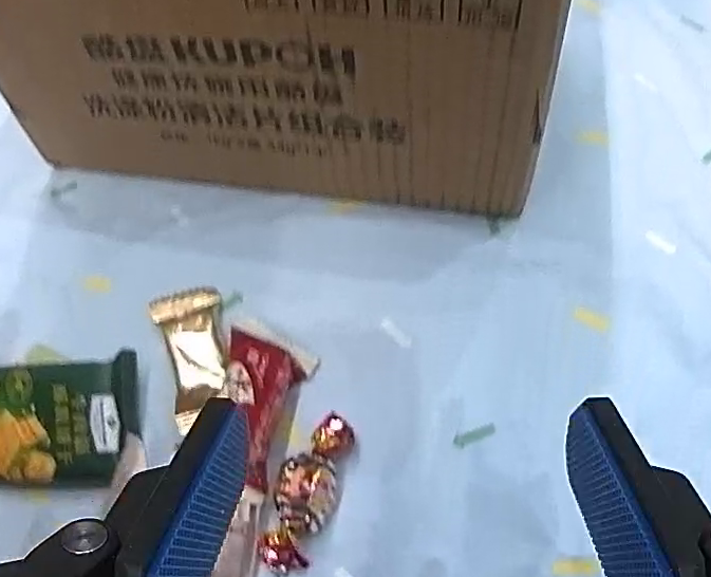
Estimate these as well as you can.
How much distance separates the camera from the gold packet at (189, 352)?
9.7 in from the camera.
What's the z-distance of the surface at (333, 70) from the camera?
8.0 in, roughly.
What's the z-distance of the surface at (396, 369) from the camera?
Roughly 9.6 in from the viewpoint.
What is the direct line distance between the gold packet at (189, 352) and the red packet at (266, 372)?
The distance is about 1.4 in.
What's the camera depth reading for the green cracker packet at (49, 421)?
About 9.1 in from the camera.
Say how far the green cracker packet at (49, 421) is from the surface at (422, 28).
The distance is about 7.7 in.
